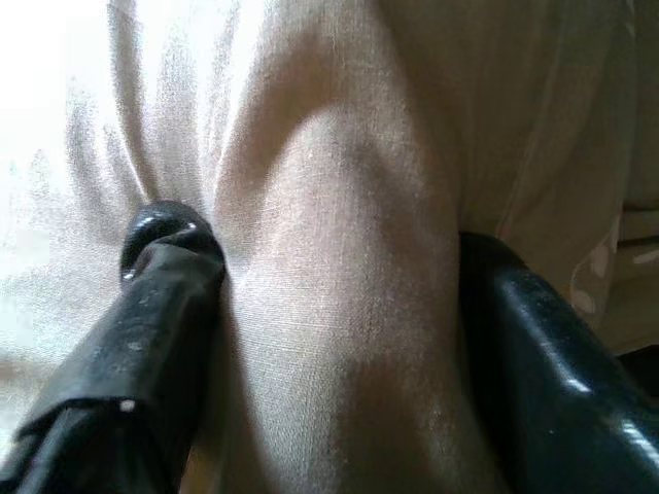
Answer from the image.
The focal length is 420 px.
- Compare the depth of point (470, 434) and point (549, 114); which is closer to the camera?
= point (470, 434)
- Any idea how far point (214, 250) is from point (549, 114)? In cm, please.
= 8.3
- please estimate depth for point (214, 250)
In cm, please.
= 8.4
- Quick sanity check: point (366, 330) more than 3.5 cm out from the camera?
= Yes
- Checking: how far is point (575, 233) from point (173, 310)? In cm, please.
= 10.4
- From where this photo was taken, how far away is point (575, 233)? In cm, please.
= 11.2
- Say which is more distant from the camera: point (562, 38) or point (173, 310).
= point (562, 38)
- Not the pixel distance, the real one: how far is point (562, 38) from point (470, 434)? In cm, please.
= 9.0
